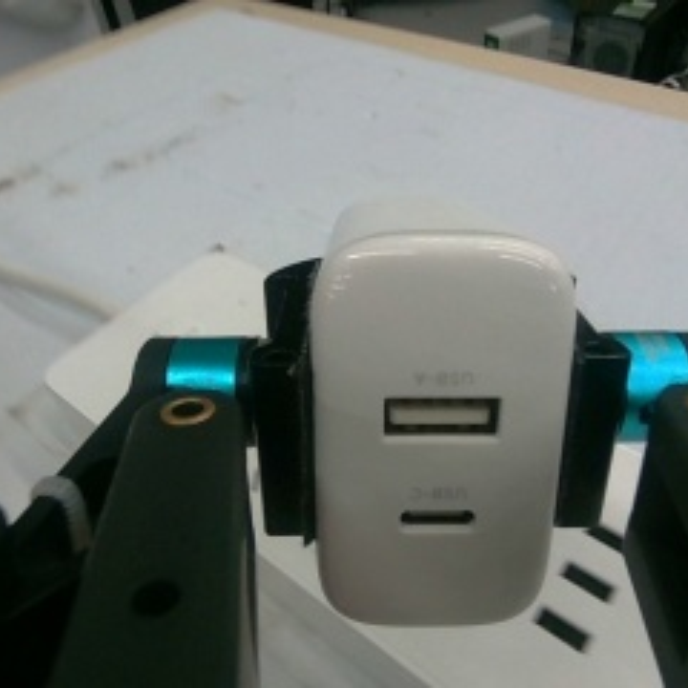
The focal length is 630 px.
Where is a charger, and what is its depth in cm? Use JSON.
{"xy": [431, 431], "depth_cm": 8.2}
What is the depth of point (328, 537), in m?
0.087
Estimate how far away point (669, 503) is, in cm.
7.2
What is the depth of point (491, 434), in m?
0.082
